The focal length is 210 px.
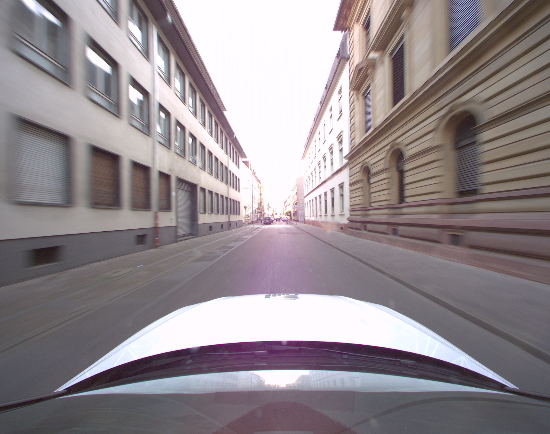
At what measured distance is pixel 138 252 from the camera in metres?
8.77

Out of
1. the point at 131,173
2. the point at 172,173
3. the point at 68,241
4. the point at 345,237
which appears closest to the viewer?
the point at 68,241

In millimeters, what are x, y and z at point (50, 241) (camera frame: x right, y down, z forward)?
(-6006, 672, 5416)

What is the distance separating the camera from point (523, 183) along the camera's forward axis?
4.57 meters

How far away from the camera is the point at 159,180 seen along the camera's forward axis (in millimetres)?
10624

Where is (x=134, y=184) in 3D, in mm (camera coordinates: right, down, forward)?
(-6212, -1346, 8852)

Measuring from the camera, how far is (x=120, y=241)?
7816mm

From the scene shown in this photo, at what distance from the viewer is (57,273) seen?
5.58 metres

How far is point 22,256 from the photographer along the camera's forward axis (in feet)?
15.8

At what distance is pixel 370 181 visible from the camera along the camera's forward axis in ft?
39.3

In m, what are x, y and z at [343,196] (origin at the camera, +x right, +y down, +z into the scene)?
(5.51, -1.60, 17.44)

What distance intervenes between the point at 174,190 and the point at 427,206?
12.3 m

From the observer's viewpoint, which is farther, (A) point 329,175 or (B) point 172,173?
(A) point 329,175

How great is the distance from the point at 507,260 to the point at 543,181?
1.77m

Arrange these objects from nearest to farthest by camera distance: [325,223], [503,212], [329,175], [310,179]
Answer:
[503,212] < [329,175] < [325,223] < [310,179]

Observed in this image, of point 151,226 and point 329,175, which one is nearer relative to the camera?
point 151,226

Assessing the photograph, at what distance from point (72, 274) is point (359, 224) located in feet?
43.6

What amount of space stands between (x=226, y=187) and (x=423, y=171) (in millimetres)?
19778

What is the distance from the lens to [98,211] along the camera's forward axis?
6.87 m

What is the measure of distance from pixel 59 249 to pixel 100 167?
2.93 m

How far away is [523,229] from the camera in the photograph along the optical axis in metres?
4.43

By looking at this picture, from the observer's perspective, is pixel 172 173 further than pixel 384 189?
Yes

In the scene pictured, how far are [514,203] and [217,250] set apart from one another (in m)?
10.3
